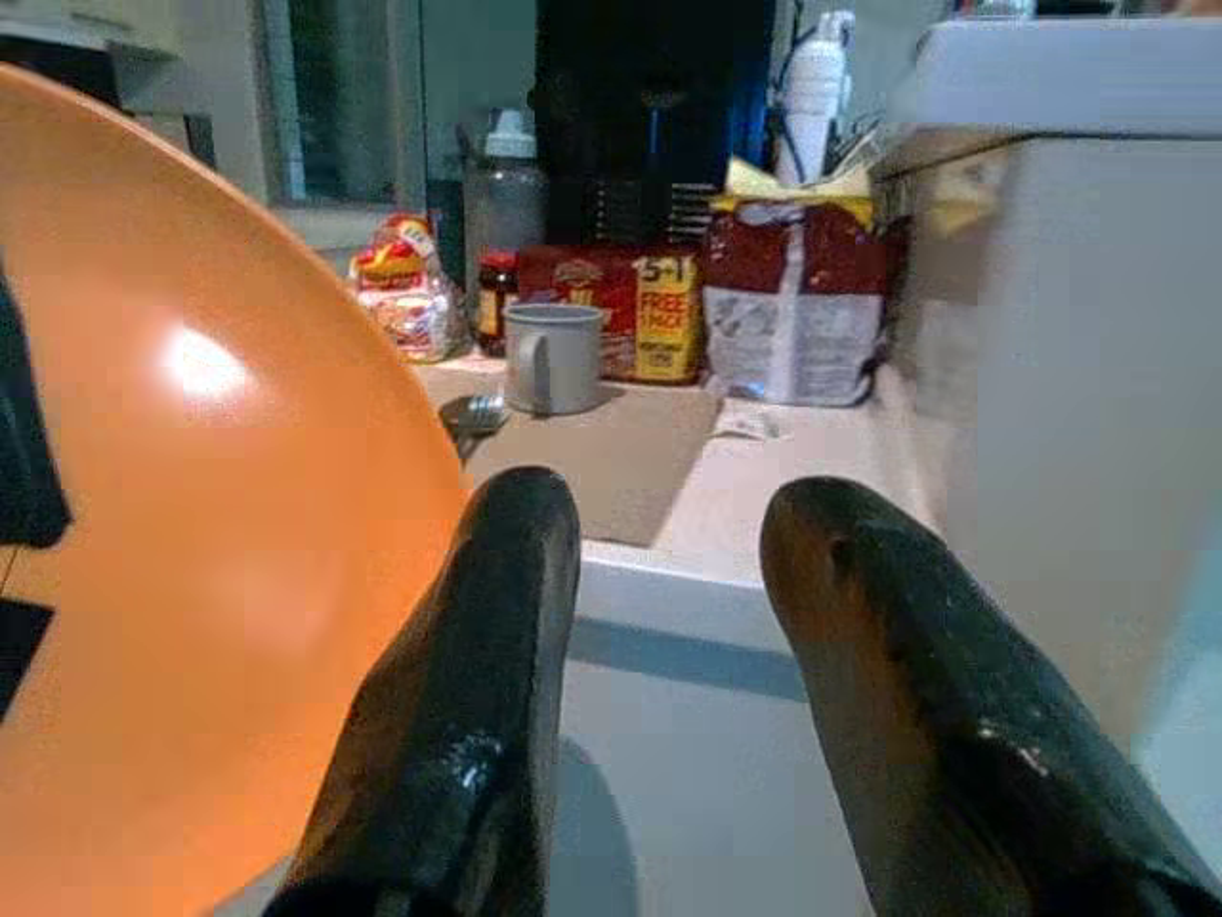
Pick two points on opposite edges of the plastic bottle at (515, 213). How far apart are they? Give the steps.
Actual span ≈ 8.8 cm
Opposite edges: (464, 213), (545, 213)
Span in pixels = 545 - 464 = 81 px
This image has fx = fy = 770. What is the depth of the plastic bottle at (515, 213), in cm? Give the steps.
Distance from the camera = focal length · actual span / span in pixels = 770 · 8.8 / 81 = 83.7 cm
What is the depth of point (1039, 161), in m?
0.262
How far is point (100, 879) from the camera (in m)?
0.181
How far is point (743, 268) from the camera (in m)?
0.656
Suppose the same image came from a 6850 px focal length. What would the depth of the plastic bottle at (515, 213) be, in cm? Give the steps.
Distance from the camera = focal length · actual span / span in pixels = 6850 · 8.8 / 81 = 744.2 cm
